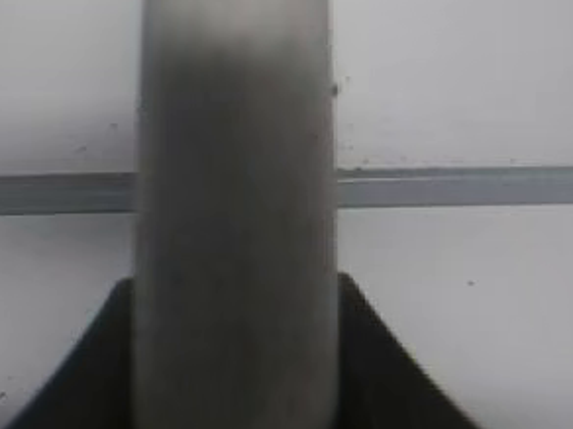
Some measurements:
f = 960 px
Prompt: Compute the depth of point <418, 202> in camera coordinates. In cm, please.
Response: Point <418, 202> sits about 20.0 centimetres away.

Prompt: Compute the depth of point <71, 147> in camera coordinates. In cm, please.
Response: Point <71, 147> sits about 19.1 centimetres away.

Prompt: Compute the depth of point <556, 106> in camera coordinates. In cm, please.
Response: Point <556, 106> sits about 19.6 centimetres away.

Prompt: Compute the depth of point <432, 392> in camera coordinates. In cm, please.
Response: Point <432, 392> sits about 9.2 centimetres away.

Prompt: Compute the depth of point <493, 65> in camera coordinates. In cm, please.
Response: Point <493, 65> sits about 19.3 centimetres away.

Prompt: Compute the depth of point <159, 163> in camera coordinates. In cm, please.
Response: Point <159, 163> sits about 8.3 centimetres away.

